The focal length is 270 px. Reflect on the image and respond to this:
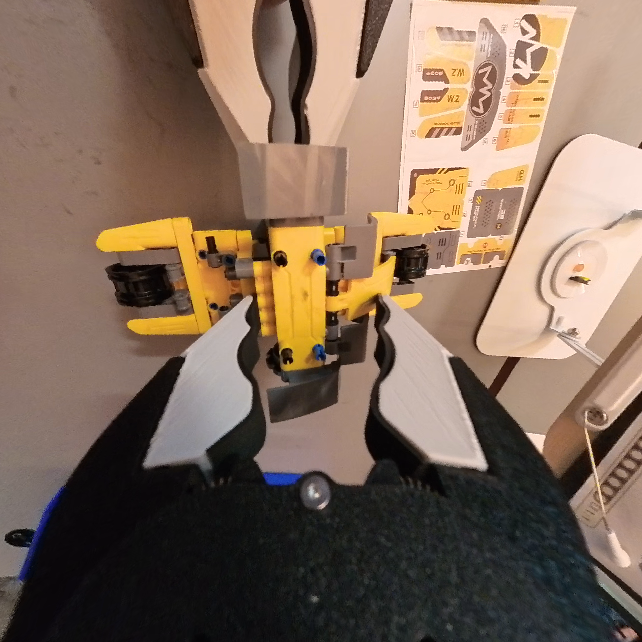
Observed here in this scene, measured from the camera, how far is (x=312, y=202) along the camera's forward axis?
4.09 inches

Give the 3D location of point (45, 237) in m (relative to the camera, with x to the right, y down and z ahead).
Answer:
(-0.200, -0.061, 0.195)

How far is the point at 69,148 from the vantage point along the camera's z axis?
0.583ft

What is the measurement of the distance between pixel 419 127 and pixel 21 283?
0.329 metres

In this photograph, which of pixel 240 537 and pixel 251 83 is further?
pixel 251 83

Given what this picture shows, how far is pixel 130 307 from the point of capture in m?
0.227

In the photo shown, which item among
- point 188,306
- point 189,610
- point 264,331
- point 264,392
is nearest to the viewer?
point 189,610

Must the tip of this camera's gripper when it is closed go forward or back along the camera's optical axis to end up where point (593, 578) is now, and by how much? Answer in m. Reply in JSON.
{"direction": "back", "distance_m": 0.108}

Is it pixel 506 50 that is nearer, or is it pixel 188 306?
pixel 188 306

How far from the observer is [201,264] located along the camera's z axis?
15.6cm

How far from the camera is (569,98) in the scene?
0.225 metres

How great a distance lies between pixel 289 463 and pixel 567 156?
432mm

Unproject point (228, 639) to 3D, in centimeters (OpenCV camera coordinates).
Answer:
(-1.3, 4.3, 3.7)

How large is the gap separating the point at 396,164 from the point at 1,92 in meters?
0.260

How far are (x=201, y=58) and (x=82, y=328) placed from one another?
22.9 cm

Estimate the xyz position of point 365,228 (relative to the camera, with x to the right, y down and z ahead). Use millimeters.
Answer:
(20, -41, 119)

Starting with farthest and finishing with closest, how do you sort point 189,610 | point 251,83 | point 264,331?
point 264,331 → point 251,83 → point 189,610

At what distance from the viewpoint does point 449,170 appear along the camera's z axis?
231 millimetres

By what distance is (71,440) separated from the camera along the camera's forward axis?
268mm

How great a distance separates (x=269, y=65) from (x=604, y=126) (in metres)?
0.293

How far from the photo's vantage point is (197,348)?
0.310 ft

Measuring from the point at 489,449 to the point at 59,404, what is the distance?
34.2 cm

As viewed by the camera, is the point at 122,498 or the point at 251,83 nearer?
the point at 122,498

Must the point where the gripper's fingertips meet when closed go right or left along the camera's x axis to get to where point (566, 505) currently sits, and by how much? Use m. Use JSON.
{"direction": "right", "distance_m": 0.049}

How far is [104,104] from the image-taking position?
0.172 meters

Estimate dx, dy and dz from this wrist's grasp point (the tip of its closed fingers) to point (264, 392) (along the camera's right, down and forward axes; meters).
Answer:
(-0.060, 0.091, 0.136)

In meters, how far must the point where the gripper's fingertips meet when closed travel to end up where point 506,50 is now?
0.240
